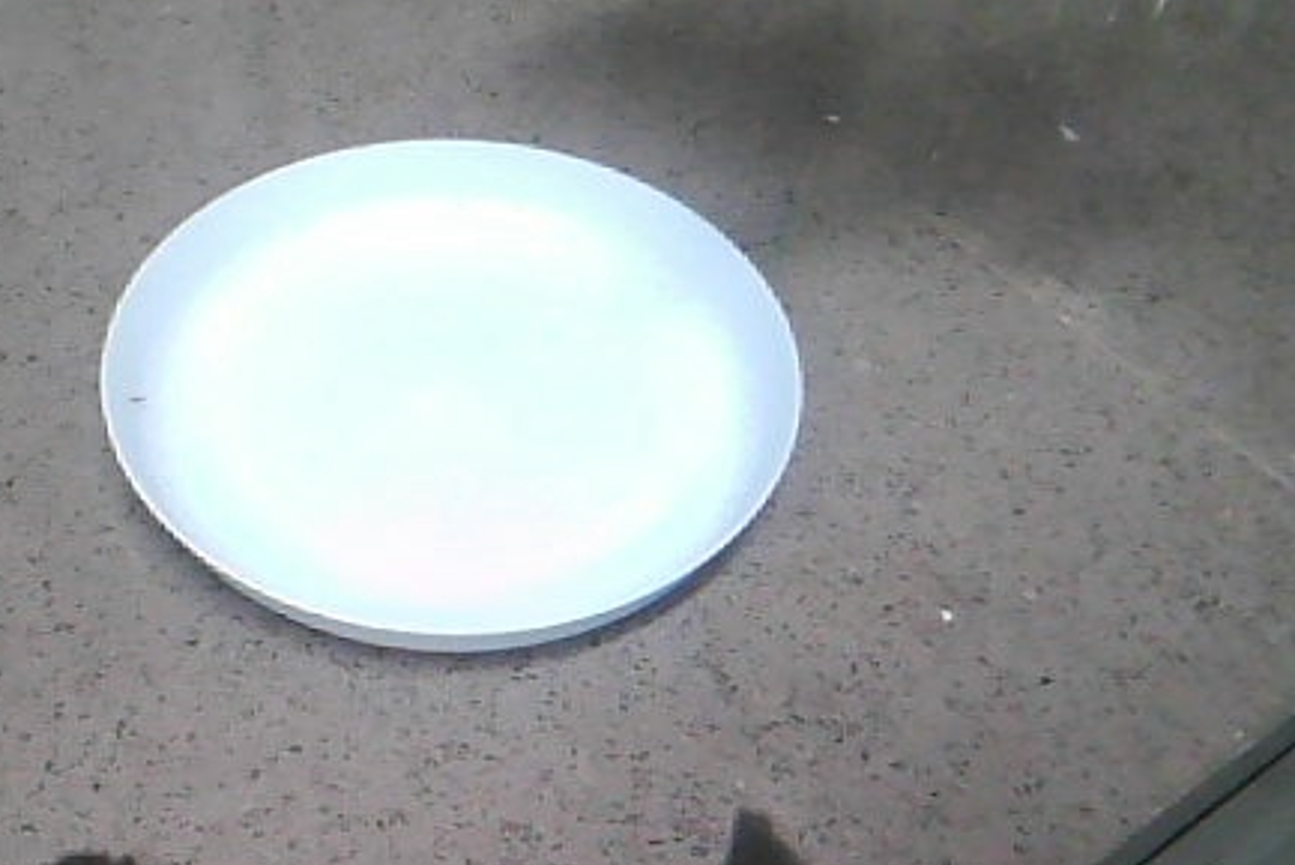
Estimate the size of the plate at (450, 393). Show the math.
Actual span ≈ 18.2 cm
Edge pixels: (103, 396), (800, 396)
Span in the image = 800 - 103 = 697 px
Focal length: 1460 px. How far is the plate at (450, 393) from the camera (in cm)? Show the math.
Distance = focal length * actual span / span in the image = 1460 * 18.2 / 697 = 38.1 cm
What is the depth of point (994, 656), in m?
0.357
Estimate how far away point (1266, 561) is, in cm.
37.6
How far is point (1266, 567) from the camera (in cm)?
37.5
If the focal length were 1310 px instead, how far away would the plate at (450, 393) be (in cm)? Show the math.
Distance = focal length * actual span / span in the image = 1310 * 18.2 / 697 = 34.2 cm
